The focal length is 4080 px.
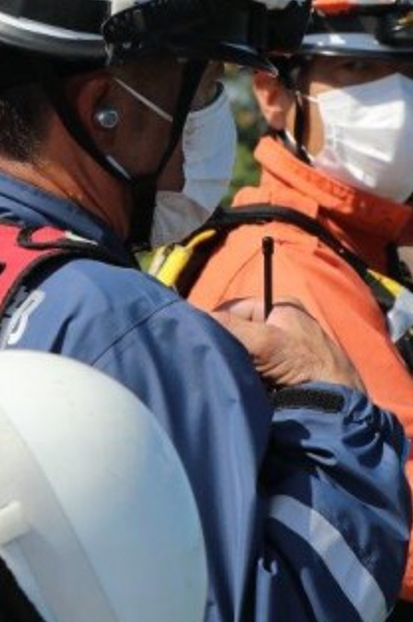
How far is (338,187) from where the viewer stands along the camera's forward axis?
7545 mm

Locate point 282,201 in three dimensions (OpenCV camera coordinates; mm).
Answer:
(141, -202, 7537)

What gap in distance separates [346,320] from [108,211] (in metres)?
1.46

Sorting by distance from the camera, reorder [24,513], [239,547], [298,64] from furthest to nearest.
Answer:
[298,64], [239,547], [24,513]

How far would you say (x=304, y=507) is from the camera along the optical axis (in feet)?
15.0

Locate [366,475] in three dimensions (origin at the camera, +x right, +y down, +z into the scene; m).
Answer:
(0.18, 0.19, 4.69)

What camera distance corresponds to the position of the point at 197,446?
4.57 meters

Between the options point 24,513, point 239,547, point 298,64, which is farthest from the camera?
point 298,64

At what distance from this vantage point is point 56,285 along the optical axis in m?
4.75

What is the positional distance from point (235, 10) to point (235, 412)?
35.7 inches

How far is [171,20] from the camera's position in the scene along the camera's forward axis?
5182mm

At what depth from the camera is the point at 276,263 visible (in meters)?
6.86

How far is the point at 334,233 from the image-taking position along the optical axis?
7525mm

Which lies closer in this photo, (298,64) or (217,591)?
(217,591)

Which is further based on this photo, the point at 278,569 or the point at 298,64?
the point at 298,64

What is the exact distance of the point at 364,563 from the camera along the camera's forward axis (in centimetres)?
461

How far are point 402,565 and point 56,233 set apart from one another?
2.14ft

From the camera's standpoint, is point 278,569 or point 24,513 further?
point 278,569

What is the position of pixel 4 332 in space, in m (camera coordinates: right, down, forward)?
(-0.24, 0.03, 4.76)

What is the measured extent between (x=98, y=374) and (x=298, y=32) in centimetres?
170

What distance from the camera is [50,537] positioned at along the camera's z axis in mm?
3779

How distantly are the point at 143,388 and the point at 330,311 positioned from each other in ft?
7.04

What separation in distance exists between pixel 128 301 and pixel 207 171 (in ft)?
3.28
